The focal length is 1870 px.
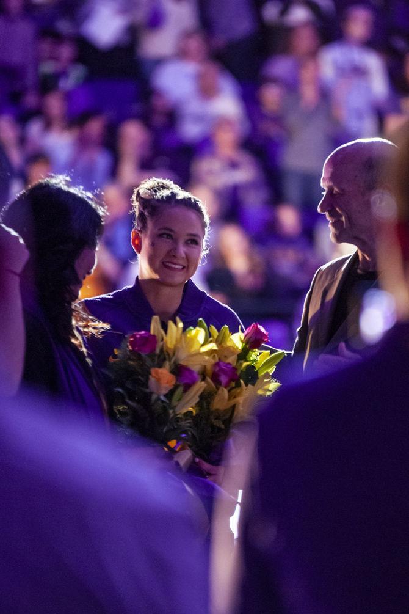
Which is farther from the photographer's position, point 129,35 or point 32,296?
point 129,35

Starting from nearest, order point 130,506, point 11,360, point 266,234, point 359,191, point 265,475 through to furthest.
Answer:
point 265,475 → point 130,506 → point 11,360 → point 359,191 → point 266,234

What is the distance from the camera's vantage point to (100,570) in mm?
2221

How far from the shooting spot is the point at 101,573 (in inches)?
87.4

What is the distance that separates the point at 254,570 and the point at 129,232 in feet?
46.7

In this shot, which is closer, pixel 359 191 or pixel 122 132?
pixel 359 191

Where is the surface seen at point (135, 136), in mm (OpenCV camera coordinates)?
(-618, -1534, 16797)

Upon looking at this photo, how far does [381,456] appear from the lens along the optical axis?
1790 mm

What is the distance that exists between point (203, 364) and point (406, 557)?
316 centimetres

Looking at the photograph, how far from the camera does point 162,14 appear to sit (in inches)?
684

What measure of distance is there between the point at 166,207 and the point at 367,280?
0.69 metres

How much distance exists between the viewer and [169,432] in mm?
4703

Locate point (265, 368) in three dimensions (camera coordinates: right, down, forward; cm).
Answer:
(17, 17, 522)

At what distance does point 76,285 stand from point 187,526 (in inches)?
78.6

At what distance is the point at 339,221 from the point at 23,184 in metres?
9.32

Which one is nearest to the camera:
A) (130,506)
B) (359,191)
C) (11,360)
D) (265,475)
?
(265,475)

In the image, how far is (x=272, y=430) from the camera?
1815 millimetres

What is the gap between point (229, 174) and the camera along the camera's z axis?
1691 cm

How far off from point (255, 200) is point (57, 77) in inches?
85.0

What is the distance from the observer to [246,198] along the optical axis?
17.0 m

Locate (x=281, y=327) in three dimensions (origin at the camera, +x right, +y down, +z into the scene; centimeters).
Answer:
(63, 17, 1523)

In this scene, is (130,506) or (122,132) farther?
(122,132)

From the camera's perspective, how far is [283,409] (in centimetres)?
181
